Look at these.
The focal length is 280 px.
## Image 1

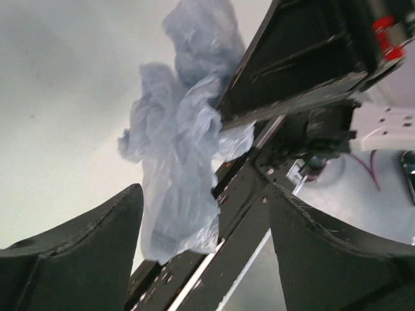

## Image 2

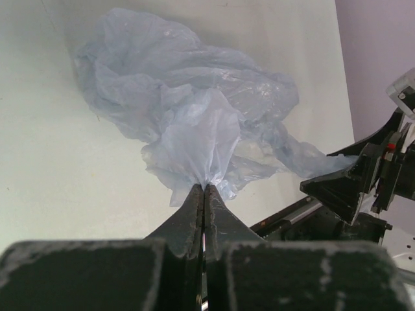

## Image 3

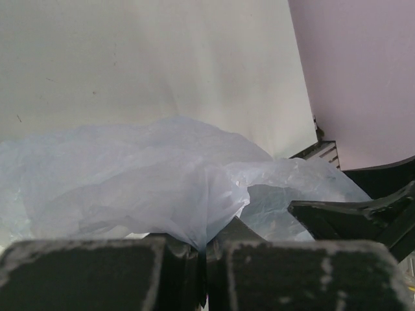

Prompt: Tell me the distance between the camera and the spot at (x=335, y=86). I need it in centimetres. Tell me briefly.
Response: Estimated at 74.0 cm.

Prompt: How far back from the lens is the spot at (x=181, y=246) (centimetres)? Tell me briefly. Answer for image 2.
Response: About 7.1 cm from the camera.

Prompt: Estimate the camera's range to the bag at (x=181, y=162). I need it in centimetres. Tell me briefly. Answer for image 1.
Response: 14.9 cm.

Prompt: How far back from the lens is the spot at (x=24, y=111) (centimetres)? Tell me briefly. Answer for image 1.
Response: It's roughly 36.1 cm from the lens.

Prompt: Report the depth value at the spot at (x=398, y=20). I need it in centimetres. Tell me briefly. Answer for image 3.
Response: Roughly 58.7 cm from the viewpoint.

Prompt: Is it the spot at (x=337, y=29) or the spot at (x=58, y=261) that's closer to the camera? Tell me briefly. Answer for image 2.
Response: The spot at (x=58, y=261), it seems.

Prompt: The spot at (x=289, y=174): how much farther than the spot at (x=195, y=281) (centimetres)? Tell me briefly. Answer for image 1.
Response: Estimated 9.5 cm.

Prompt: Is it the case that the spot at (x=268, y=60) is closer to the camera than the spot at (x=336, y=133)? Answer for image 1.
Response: yes

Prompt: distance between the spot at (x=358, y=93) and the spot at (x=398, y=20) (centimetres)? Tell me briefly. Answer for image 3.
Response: 17.4 cm or so.

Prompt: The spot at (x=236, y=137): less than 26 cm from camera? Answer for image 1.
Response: yes

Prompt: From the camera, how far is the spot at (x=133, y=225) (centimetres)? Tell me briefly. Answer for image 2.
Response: It's about 38.3 cm away.

